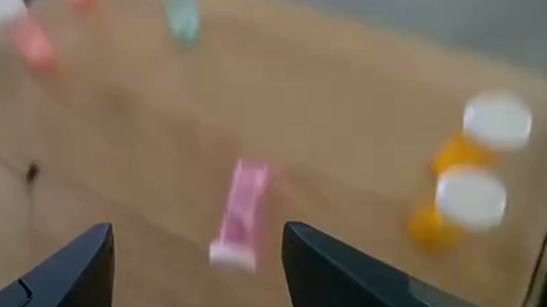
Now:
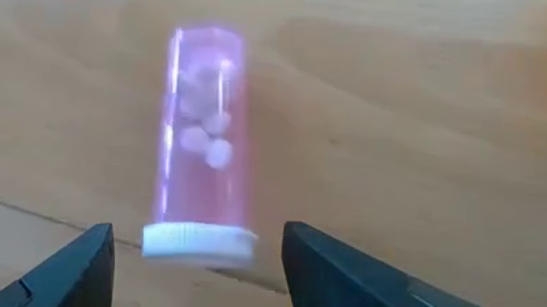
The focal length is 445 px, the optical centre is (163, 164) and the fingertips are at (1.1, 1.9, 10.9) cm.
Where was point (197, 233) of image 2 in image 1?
[234, 252]
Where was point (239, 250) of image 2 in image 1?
[251, 265]
